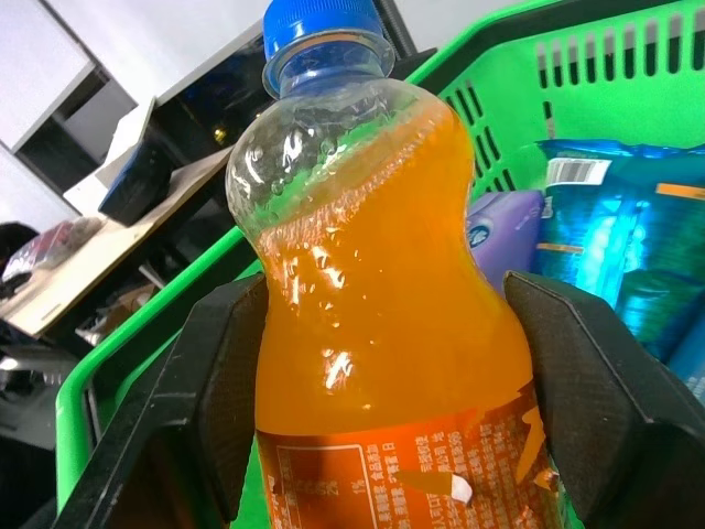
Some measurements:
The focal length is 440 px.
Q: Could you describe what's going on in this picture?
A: Two dark gripper fingers are on either side of a clear plastic bottle of orange liquid with a blue cap and a torn orange label. Behind it is a bright green basket holding a shiny blue packet and a purple item. A wooden surface with a few items on it is blurred in the background on the left.
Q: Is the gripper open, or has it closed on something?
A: Closed around the bottle
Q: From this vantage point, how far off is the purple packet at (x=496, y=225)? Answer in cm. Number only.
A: 25.3
